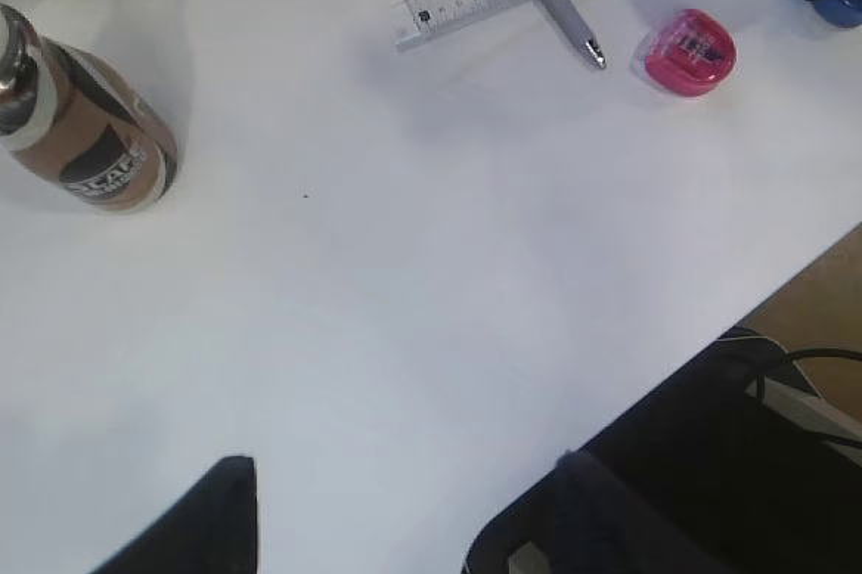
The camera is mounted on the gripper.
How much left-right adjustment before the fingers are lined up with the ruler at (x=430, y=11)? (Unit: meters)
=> 0.017m to the right.
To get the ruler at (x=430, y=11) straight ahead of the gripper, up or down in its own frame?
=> Up.
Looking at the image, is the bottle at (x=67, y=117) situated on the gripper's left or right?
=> Left.
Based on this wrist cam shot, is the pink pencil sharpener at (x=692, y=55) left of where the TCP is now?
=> No.
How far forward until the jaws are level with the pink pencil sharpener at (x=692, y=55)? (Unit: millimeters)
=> 299mm.
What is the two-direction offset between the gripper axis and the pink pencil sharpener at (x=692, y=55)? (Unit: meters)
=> 0.151m to the right, 0.063m up.
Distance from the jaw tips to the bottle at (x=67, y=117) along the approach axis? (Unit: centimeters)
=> 19.1cm.
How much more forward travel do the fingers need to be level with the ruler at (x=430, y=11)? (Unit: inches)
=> 13.0in.
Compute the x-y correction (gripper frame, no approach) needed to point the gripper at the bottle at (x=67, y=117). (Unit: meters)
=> 0.129m to the left, 0.043m up.
